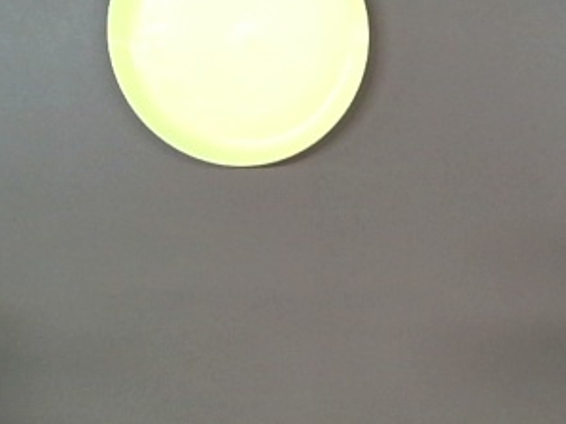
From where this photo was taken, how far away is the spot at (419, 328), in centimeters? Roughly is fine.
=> It's about 56 cm away.
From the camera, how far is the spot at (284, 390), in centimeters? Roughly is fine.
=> I'd say 58 cm.
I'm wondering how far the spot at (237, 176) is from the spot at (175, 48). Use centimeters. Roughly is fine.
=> About 10 cm.
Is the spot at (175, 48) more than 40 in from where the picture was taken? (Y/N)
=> N
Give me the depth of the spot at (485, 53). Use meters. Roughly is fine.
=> It's roughly 0.52 m from the lens.
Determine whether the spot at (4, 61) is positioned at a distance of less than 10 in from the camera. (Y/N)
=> N
